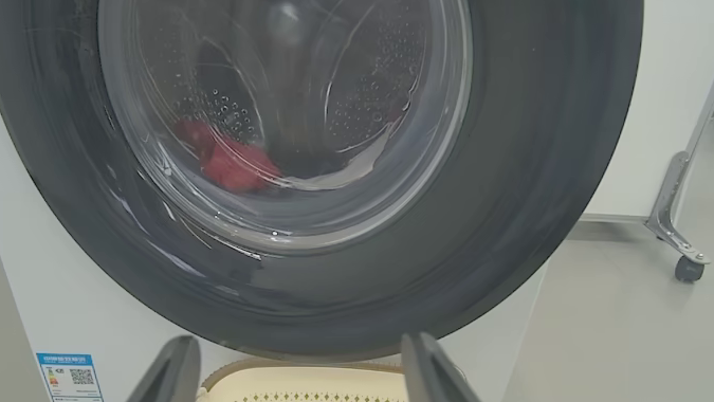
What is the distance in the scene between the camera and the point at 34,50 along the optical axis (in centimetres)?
40.0

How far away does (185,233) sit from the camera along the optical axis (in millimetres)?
458

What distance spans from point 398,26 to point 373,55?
31 millimetres

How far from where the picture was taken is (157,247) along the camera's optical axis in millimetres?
450

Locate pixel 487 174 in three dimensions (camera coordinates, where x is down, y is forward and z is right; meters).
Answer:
(-0.020, 0.427, 0.099)

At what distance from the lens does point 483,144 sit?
0.430 m

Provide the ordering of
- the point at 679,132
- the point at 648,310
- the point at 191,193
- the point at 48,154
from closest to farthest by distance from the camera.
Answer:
the point at 48,154, the point at 191,193, the point at 648,310, the point at 679,132

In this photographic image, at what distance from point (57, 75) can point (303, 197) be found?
0.775 feet

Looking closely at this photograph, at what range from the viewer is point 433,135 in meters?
0.486

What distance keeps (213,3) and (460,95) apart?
22.1 cm

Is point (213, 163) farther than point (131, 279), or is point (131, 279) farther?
point (213, 163)

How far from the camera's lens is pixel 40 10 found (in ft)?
1.295

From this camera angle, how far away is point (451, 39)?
47.1 centimetres

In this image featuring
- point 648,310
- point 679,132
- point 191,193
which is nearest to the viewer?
point 191,193

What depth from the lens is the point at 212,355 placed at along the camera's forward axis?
53.9 centimetres

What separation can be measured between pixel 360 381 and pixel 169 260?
0.844 ft

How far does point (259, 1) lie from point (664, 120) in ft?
3.216

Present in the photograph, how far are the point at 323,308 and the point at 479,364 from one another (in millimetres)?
255

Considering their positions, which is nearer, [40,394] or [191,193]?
[191,193]

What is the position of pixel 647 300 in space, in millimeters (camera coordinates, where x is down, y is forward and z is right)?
(191, 1027, 547)

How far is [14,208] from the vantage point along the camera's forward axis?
0.463 metres

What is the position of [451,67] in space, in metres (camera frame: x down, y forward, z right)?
(-0.111, 0.476, 0.077)

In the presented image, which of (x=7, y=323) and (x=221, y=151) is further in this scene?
(x=7, y=323)
